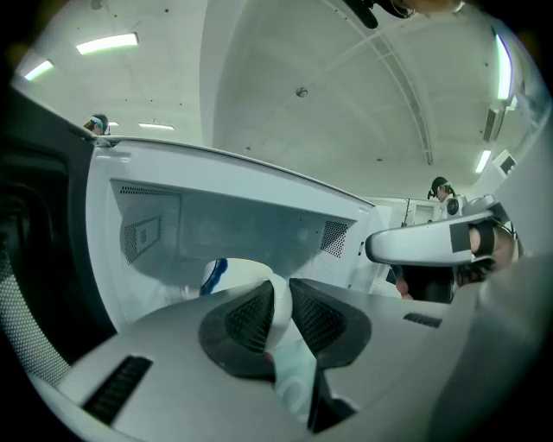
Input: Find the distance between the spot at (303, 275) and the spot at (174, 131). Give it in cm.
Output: ~560.6 cm.
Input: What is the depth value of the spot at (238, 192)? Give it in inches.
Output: ~3.9 in.
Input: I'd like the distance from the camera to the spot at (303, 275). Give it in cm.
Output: ~25.8 cm.
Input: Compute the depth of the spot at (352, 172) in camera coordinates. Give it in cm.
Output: ~462.1 cm.
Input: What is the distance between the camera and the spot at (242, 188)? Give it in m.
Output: ~0.101 m.
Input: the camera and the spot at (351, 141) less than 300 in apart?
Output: Yes.
